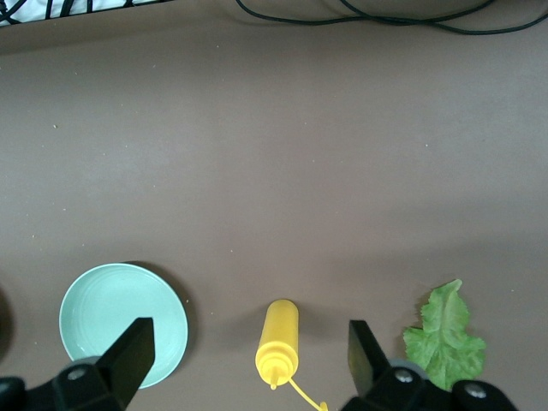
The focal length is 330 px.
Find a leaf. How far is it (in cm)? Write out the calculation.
Location: (451, 355)
Edges: (406, 352), (465, 329)
Size in the image = sqrt((465 - 406)^2 + (352 - 329)^2) = 63 px
Real size ≈ 8.8 cm
Distance from the camera = focal length * real size / size in the image = 330 * 8.8 / 63 = 46.1 cm
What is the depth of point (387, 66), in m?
0.456
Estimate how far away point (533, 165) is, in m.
0.457
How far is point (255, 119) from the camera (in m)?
0.474
